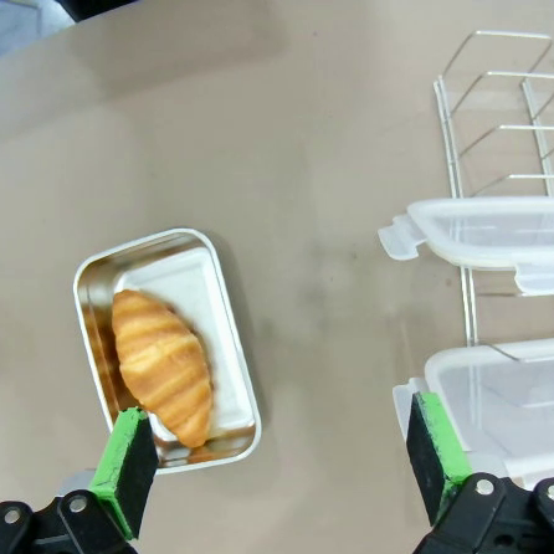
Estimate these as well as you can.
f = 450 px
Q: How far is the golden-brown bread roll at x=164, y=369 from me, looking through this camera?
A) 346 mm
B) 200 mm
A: A
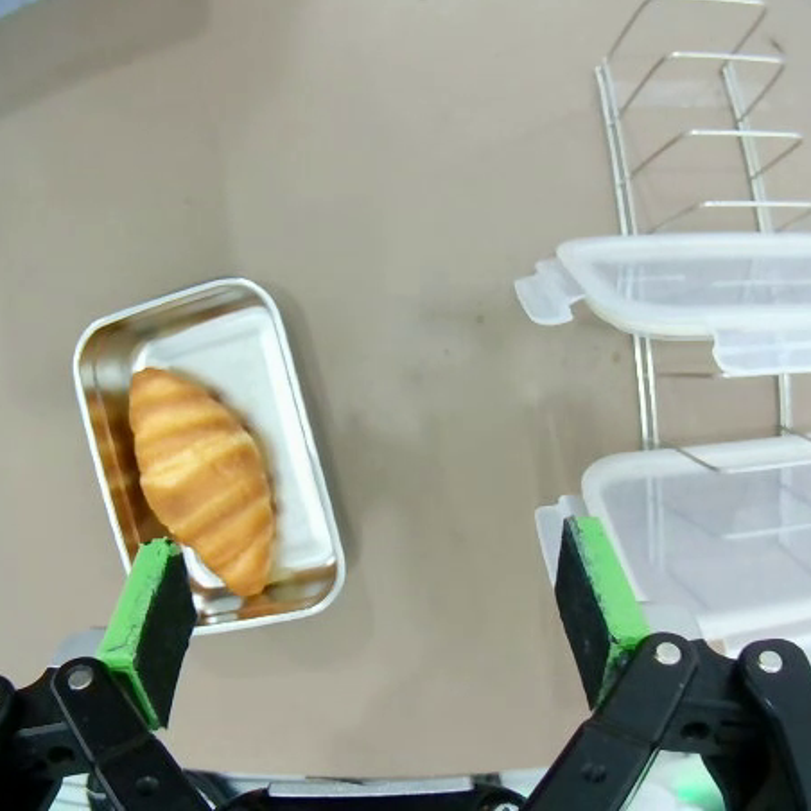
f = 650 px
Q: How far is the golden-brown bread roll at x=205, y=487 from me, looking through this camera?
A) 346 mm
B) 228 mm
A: A
